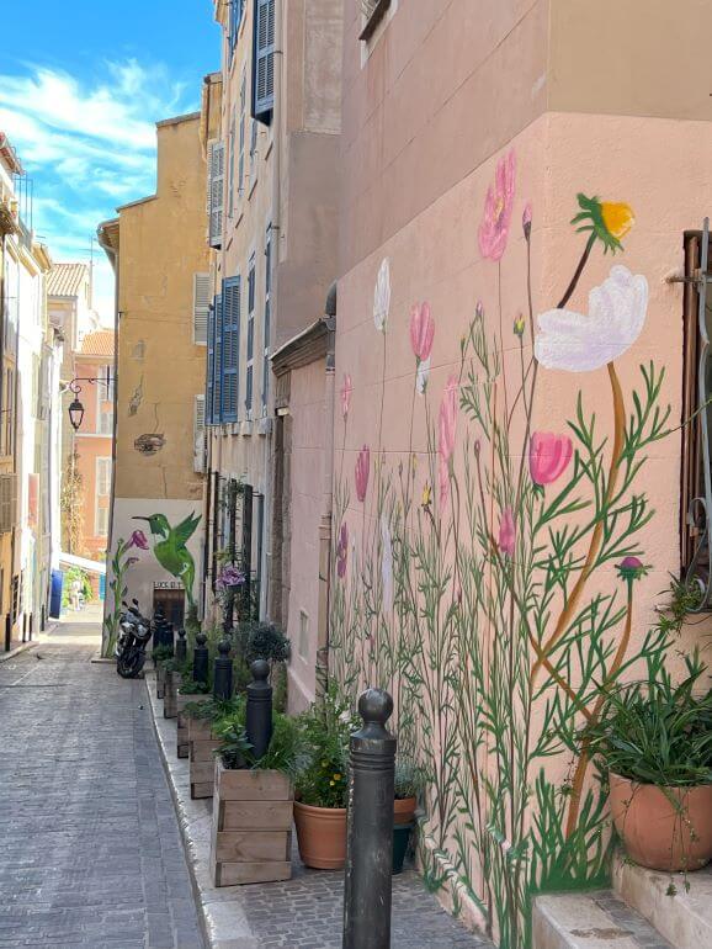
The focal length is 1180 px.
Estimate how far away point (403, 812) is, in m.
5.67
